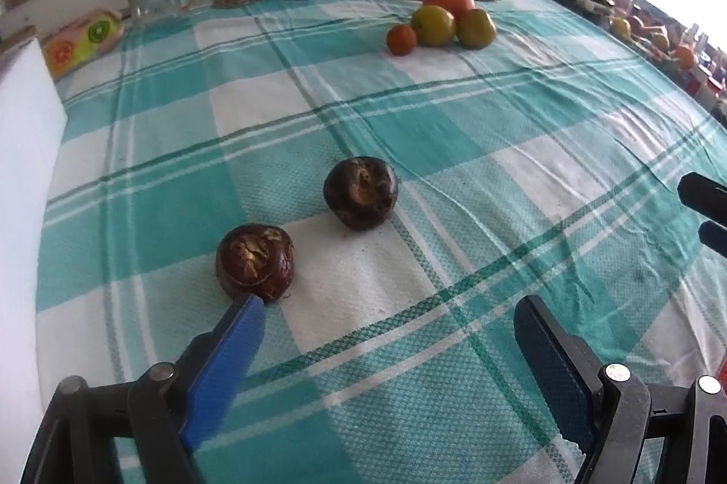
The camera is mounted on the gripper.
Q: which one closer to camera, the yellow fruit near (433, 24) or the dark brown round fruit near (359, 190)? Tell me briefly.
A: the dark brown round fruit
